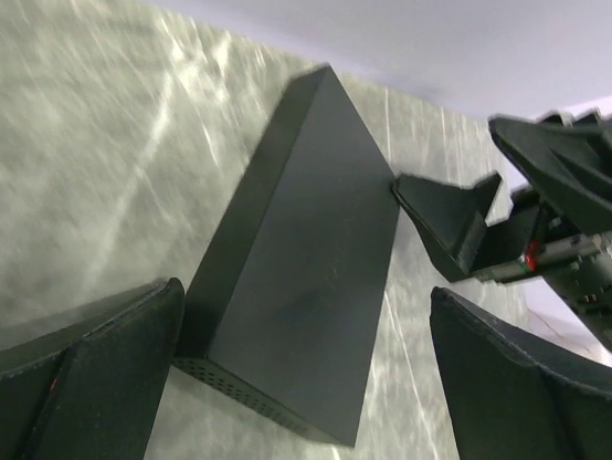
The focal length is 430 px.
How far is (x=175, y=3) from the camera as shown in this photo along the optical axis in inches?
6.93

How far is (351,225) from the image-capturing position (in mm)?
218

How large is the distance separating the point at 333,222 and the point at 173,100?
86mm

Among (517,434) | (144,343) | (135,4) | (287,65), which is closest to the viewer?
(517,434)

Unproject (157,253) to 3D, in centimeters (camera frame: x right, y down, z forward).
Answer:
(-5.2, 0.8, 15.3)

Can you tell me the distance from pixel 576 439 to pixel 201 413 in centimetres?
12.9

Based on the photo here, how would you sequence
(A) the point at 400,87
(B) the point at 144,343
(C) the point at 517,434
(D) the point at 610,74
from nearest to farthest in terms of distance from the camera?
(C) the point at 517,434 < (B) the point at 144,343 < (A) the point at 400,87 < (D) the point at 610,74

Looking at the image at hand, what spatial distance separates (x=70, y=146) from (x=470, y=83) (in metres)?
0.378

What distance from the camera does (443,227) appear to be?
273 millimetres

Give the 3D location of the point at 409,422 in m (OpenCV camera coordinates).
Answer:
(0.073, 0.136, 0.297)

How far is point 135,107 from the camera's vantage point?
0.507ft

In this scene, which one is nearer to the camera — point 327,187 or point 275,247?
point 275,247

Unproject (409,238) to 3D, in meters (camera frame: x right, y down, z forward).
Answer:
(0.082, 0.007, 0.341)

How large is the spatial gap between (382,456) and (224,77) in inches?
9.15

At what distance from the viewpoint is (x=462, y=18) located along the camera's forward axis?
263 millimetres

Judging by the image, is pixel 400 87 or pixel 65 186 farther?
pixel 400 87

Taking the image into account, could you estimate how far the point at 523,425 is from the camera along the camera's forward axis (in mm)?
78

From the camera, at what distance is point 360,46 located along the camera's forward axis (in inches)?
10.62

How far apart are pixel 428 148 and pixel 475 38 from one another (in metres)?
0.124

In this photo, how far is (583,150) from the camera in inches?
8.97

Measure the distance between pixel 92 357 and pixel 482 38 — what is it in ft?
1.034

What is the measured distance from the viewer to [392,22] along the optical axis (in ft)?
0.813
